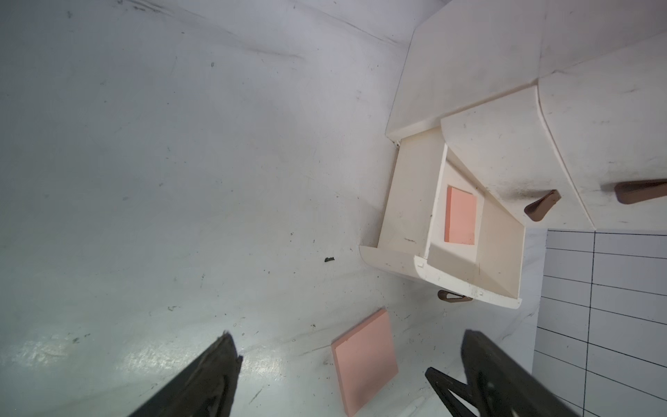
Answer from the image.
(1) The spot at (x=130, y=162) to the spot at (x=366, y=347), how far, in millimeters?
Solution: 266 mm
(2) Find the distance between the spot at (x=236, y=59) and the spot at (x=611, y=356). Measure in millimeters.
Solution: 904 mm
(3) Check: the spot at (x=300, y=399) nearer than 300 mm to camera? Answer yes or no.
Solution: Yes
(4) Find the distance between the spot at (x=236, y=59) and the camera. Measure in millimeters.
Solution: 185 mm
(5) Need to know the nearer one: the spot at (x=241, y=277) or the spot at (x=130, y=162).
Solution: The spot at (x=130, y=162)
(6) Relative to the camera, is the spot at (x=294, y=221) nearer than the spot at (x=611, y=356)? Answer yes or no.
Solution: Yes
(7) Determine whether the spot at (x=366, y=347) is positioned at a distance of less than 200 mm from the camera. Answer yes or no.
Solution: No
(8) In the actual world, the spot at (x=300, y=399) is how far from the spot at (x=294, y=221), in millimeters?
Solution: 157 mm
